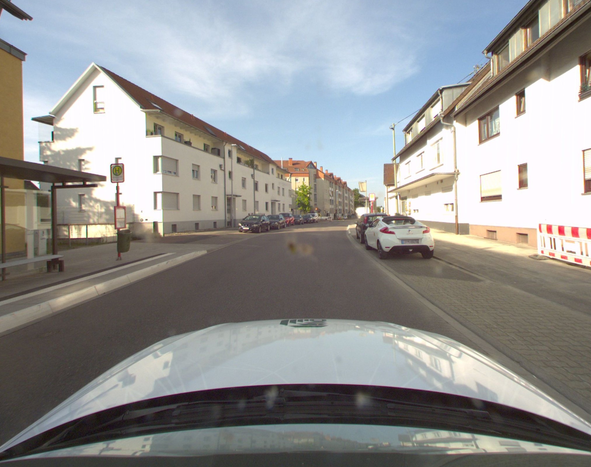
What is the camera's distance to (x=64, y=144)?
73.0ft

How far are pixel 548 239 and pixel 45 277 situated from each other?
47.8 feet

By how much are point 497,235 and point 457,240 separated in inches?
64.5

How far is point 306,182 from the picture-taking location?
7627 centimetres

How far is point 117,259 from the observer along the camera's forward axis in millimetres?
9509

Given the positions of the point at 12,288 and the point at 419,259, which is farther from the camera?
the point at 419,259

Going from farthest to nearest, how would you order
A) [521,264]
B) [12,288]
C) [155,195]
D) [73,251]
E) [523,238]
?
[155,195] > [73,251] > [523,238] > [521,264] > [12,288]

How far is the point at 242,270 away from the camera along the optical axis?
303 inches

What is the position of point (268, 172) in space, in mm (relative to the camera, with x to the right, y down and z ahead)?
(-4079, -9391, 43441)

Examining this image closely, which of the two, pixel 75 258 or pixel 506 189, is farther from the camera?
pixel 506 189

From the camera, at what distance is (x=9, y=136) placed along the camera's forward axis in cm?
1025

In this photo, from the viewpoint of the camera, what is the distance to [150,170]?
21.6 meters

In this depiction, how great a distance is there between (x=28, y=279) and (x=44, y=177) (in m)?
2.51

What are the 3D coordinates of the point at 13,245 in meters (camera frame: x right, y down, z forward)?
(-10.34, 0.41, 10.61)

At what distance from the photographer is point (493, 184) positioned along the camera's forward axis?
1252cm

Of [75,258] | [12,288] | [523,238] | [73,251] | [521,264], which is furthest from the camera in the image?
[73,251]

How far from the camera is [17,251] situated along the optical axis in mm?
10739

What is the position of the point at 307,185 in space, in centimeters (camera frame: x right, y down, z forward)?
(321, -1249, 7361)

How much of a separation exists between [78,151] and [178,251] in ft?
60.1

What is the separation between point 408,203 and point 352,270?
18290 millimetres

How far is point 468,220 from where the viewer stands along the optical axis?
1483 centimetres

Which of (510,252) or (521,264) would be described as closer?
(521,264)

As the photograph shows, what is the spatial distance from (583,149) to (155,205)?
77.8 ft
